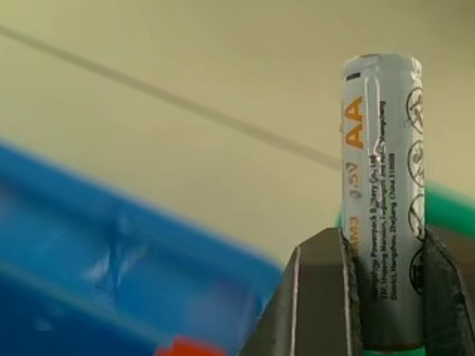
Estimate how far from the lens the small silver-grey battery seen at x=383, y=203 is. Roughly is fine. 90 mm
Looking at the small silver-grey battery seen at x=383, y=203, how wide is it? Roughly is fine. 13 mm
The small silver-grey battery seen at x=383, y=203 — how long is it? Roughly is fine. 46 mm
